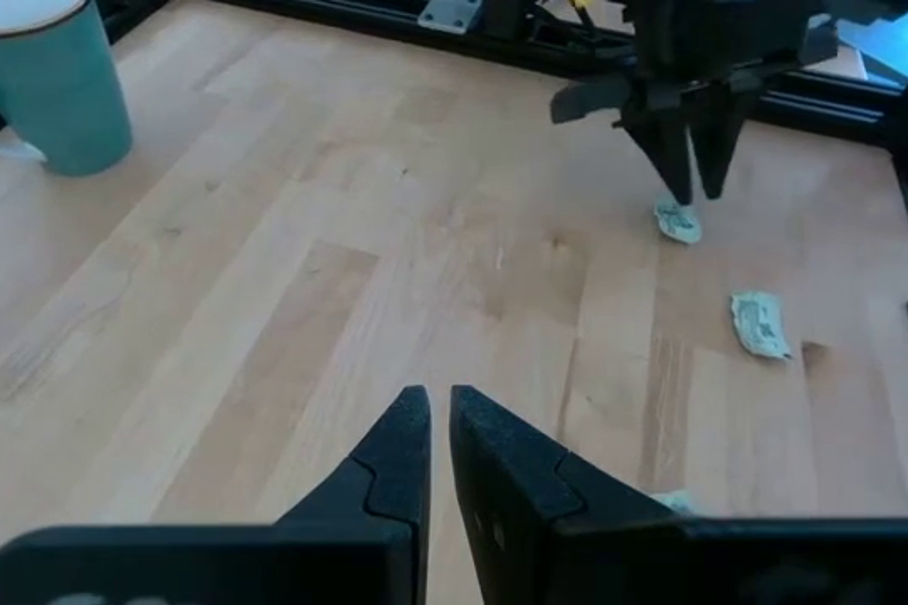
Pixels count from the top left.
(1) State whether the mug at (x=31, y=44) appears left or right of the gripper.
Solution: left
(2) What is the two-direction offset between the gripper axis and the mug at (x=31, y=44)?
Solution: left by 23cm / up by 9cm
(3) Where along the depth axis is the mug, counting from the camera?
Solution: about 33cm
